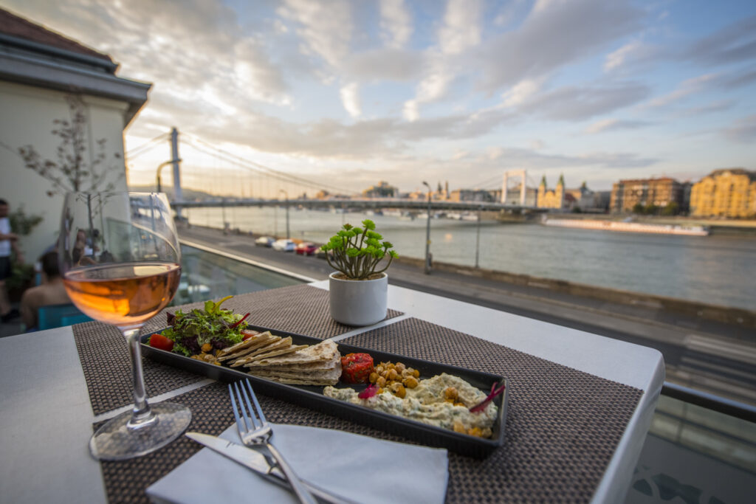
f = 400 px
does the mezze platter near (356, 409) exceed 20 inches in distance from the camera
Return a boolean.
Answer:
false
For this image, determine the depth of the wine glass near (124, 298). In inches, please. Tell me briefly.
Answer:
Measured from the camera, the wine glass near (124, 298) is 12.5 inches away.
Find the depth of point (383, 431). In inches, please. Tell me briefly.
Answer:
In camera coordinates, point (383, 431) has a depth of 12.7 inches.
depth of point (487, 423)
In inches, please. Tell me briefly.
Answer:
Looking through the camera, point (487, 423) is about 12.4 inches away.
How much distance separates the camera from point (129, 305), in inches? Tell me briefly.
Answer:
Point (129, 305) appears at a camera distance of 12.6 inches.
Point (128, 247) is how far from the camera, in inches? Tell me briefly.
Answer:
Point (128, 247) has a depth from the camera of 13.2 inches.
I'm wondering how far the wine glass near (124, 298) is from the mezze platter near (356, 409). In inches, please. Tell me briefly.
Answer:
The mezze platter near (356, 409) and the wine glass near (124, 298) are 8.2 inches apart.
